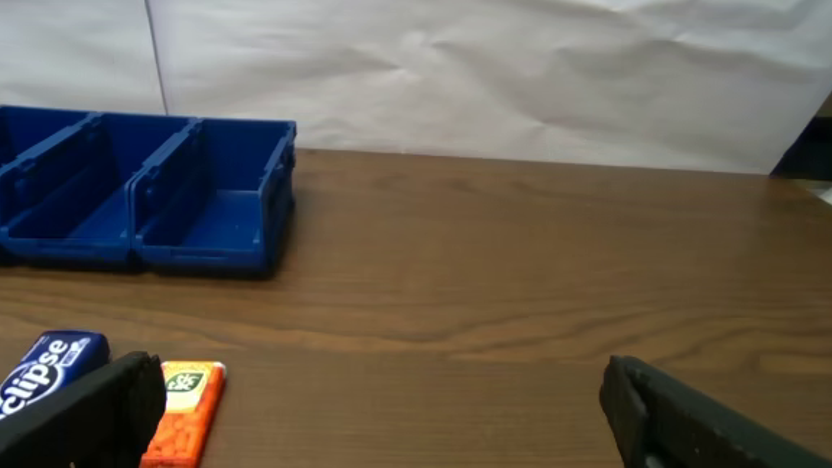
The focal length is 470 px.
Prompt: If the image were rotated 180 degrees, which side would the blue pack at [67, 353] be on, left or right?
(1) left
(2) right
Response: 2

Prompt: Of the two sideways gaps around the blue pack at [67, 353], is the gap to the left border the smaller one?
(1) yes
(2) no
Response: 1

